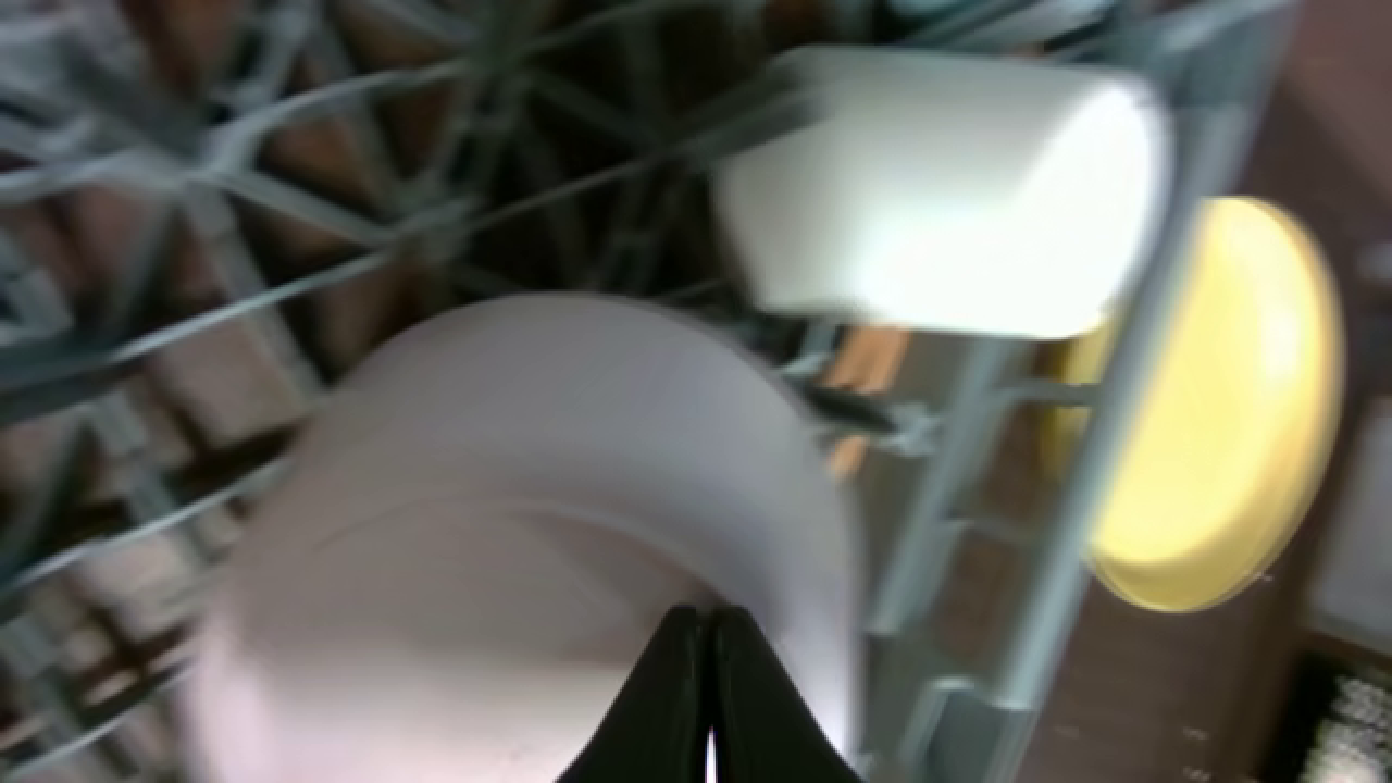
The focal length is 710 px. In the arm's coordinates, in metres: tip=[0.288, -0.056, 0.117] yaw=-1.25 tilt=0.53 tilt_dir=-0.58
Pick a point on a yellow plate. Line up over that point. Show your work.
Yellow plate: at (1225, 455)
Where the gripper would land: (521, 455)
Offset right in the image ≈ 0.350 m
Offset up in the image ≈ -0.031 m
Image right, in the arm's axes = (cos(yaw), sin(yaw)) = (cos(-1.25), sin(-1.25)) = (0.315, -0.949)
Image up, in the arm's axes = (-sin(yaw), cos(yaw)) = (0.949, 0.315)
Move = offset right × image right + offset up × image up = 0.350 × (0.315, -0.949) + (-0.031) × (0.949, 0.315) = (0.081, -0.342) m
Goal = tip + move = (0.288, -0.056) + (0.081, -0.342) = (0.369, -0.398) m
Length of the move = √(0.081² + (-0.342)²) = 0.351 m
Lined up already (within 0.02 m)? 0.351 ≥ 0.02, so no
